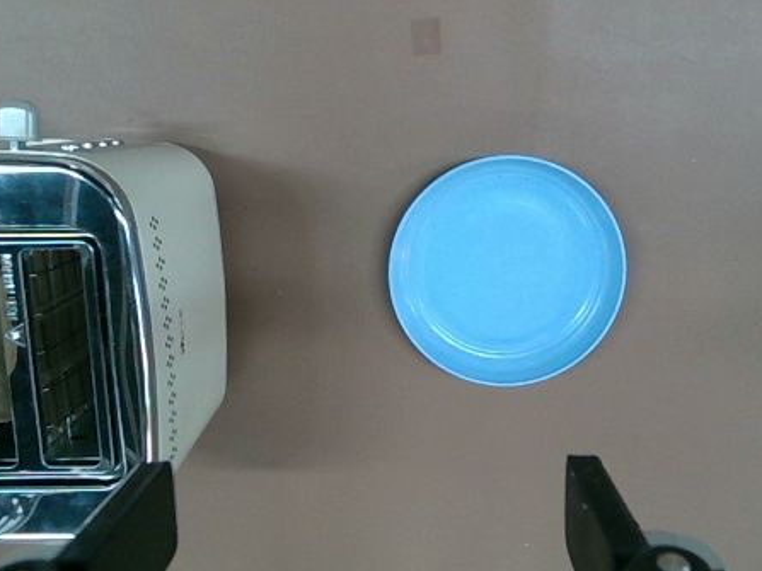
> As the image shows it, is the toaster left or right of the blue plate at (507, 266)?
Left.
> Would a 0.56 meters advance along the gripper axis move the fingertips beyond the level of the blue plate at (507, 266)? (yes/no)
Yes.
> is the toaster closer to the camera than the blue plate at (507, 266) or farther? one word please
Closer.
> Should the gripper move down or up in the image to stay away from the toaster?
Down.
